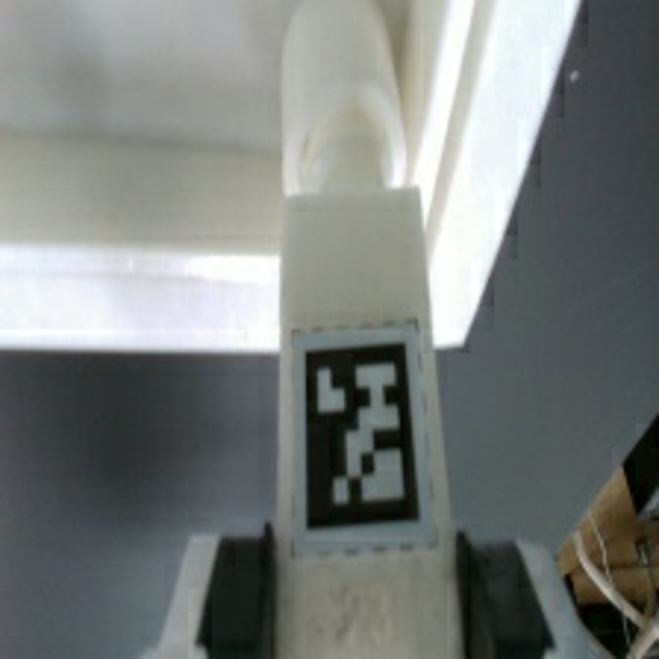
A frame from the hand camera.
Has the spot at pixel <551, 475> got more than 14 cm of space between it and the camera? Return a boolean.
True

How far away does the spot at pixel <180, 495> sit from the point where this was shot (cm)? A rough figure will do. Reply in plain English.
The camera is 26 cm from the spot at pixel <180, 495>.

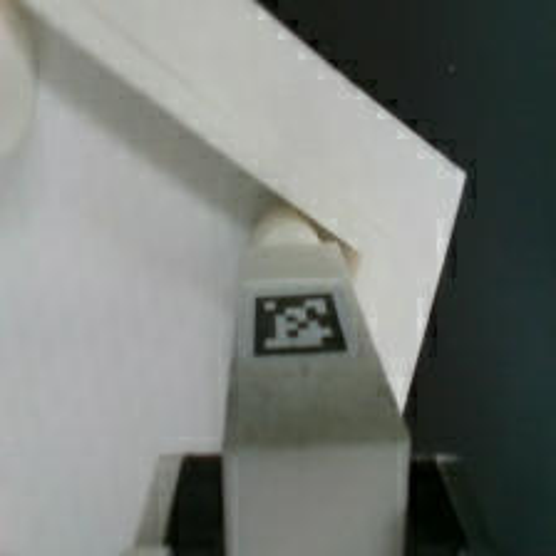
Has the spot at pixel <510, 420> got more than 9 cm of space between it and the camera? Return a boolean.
True

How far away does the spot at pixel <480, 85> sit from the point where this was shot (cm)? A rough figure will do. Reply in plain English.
The camera is 15 cm from the spot at pixel <480, 85>.

